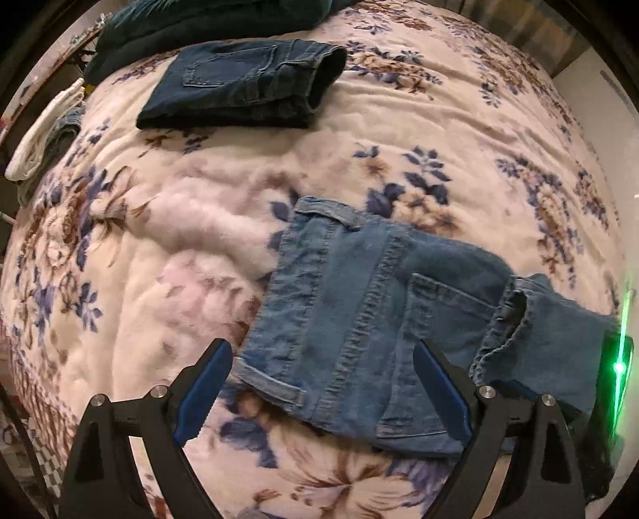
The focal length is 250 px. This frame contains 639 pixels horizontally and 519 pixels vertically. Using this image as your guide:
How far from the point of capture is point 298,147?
0.243 m

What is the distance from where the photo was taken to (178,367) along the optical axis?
0.599 ft

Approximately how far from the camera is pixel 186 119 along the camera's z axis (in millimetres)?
239

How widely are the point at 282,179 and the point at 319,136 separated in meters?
0.075

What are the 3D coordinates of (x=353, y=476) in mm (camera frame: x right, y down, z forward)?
(29, 185, 160)

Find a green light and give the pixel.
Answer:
(620,364)

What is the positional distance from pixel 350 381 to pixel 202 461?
0.166 m

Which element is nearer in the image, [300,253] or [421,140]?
[300,253]

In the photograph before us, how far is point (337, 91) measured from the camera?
0.272 m

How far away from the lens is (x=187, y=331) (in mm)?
191

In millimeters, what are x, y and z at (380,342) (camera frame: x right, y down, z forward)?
(47, 56, 181)

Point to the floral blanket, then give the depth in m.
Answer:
[159,239], 0.210 m

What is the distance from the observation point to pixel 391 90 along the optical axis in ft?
0.925

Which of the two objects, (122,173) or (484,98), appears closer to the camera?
(122,173)

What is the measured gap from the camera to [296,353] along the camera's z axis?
171 mm

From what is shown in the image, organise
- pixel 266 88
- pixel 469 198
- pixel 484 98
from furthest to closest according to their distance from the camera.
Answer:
pixel 484 98, pixel 469 198, pixel 266 88

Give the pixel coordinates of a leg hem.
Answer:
(507, 331)

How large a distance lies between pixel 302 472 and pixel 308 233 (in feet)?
0.689

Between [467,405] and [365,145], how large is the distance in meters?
0.266

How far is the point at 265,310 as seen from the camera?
0.179 metres
